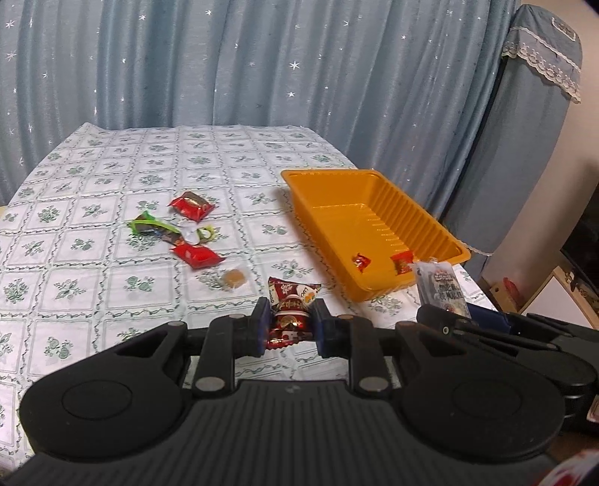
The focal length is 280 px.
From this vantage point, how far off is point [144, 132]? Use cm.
69.2 cm.

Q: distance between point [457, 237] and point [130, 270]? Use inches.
56.1 in.

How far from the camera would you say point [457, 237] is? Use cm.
127.0 cm.

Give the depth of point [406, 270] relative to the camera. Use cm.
39.1 cm.

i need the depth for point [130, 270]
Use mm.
319 mm.

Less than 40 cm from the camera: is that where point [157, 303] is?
Yes.

